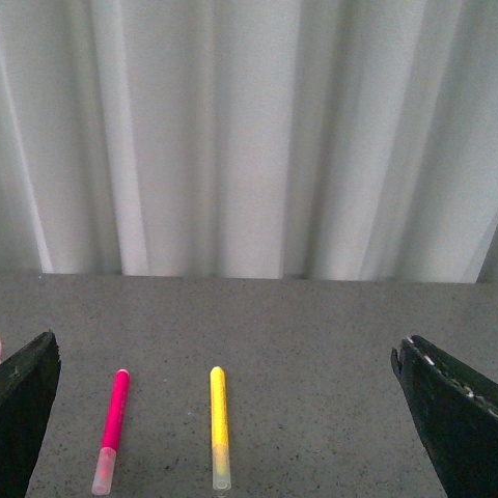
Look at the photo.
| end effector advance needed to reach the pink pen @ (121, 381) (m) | 0.24 |
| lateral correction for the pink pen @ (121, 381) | left |
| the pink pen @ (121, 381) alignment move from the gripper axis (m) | left: 0.08; down: 0.27 |
